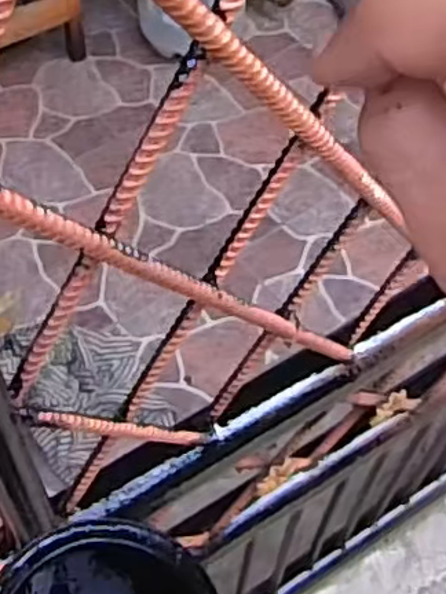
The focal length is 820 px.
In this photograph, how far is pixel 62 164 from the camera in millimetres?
1754

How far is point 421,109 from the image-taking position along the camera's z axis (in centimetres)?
15.6

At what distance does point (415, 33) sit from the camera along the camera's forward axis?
0.14 metres

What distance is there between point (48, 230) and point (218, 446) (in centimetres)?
31.3

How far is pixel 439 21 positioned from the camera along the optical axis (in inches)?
5.24

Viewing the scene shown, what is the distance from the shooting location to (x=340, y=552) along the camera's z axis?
4.000 ft

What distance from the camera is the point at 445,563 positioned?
4.656 feet

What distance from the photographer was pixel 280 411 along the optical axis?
0.62 m

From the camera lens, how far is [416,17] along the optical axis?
136mm

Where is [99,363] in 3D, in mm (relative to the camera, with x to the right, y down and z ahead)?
(-223, 120, 1464)

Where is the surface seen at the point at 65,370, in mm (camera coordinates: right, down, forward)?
(-280, 130, 1432)

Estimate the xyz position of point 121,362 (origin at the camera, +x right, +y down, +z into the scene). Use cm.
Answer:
(-18.5, 11.9, 147.9)

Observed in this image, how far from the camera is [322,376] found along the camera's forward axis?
62.2 cm
